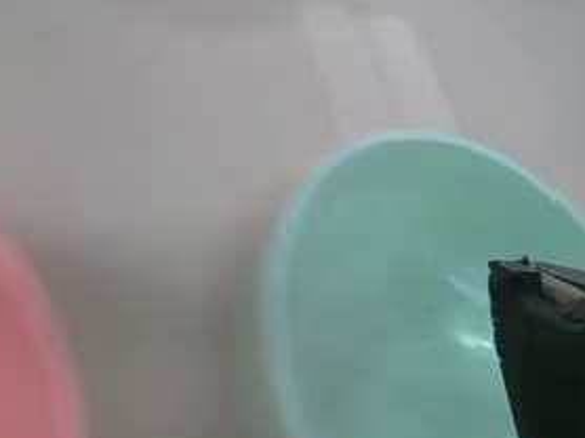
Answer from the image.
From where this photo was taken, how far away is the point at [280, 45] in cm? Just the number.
30.3

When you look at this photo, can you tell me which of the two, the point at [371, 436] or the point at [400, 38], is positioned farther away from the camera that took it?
point at [400, 38]

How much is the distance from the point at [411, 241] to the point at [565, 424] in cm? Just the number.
17.7

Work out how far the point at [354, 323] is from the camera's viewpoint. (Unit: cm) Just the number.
26.1

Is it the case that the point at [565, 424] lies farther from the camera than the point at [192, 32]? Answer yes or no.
No.

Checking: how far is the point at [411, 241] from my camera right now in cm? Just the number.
26.4

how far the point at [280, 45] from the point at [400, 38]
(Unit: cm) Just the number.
6.1

